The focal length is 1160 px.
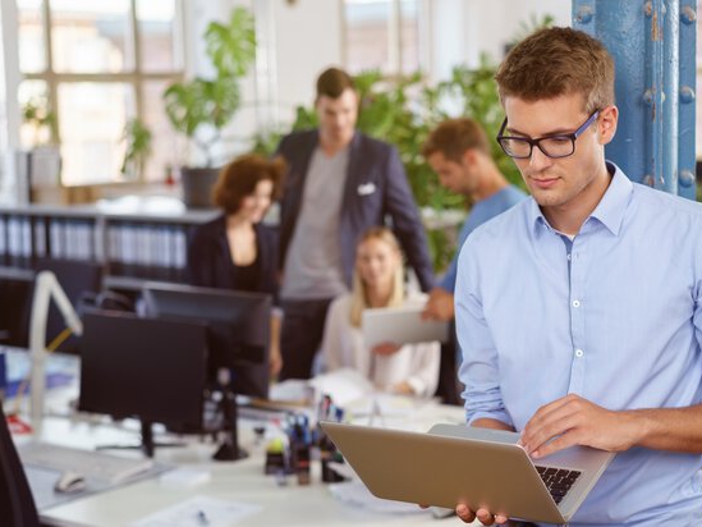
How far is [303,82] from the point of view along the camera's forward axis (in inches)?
374

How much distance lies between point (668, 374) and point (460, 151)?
229 cm

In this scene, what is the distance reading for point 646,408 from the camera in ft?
5.52

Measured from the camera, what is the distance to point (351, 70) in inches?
420

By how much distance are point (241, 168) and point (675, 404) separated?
277cm

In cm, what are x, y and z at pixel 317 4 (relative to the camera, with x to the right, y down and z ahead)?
(-28, -217, 975)

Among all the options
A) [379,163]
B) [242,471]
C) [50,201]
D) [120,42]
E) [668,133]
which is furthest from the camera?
[120,42]

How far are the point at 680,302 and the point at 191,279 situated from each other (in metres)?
2.83

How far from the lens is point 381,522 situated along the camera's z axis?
2636 millimetres

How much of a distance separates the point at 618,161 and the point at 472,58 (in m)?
9.71

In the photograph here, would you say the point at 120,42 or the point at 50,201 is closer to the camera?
the point at 50,201

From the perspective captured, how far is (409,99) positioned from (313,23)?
3515 mm

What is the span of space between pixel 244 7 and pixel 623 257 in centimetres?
745

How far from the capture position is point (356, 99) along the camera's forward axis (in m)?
4.47

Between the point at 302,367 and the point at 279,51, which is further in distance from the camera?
the point at 279,51

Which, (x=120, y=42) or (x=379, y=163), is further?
(x=120, y=42)

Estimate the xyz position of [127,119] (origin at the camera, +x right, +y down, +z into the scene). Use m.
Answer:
(-1.68, -1.08, 8.81)

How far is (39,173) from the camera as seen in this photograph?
6.67 metres

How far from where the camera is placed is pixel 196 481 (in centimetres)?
304

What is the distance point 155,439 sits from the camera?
11.5 feet

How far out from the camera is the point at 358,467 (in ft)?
5.79

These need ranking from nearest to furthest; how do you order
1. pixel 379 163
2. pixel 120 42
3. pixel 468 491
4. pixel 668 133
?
pixel 468 491, pixel 668 133, pixel 379 163, pixel 120 42

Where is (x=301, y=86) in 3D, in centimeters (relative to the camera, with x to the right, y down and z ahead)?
(-40, -144, 946)
